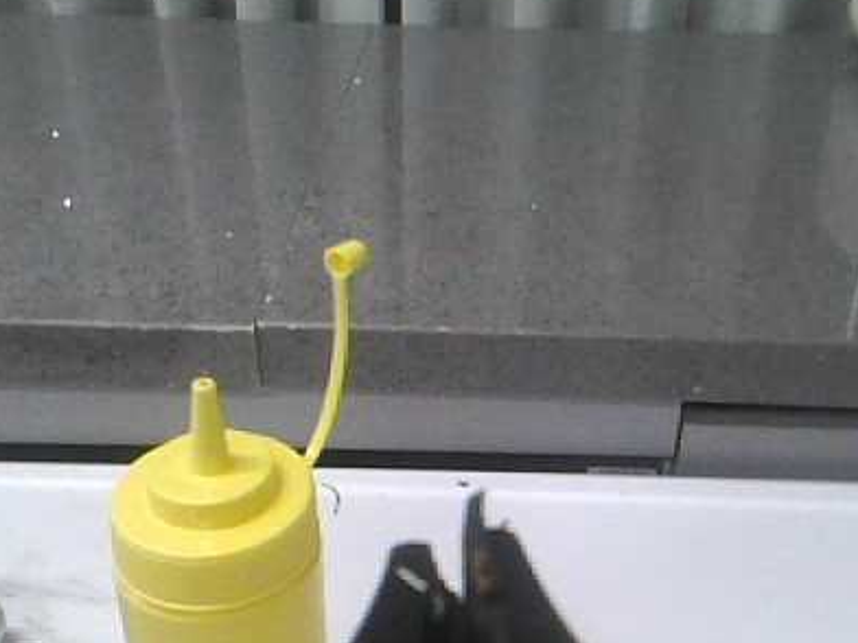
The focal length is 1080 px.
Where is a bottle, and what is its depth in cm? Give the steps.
Location: (217, 543)
Opposite edges: (114, 526), (321, 548)
Span in pixels = √((321 - 114)² + (548 - 526)²) = 208 px
True span ≈ 6.1 cm
Distance = focal length · true span / span in pixels = 1080 · 6.1 / 208 = 31.7 cm
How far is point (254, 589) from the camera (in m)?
0.312
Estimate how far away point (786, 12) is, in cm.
105.8
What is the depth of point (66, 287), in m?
0.587
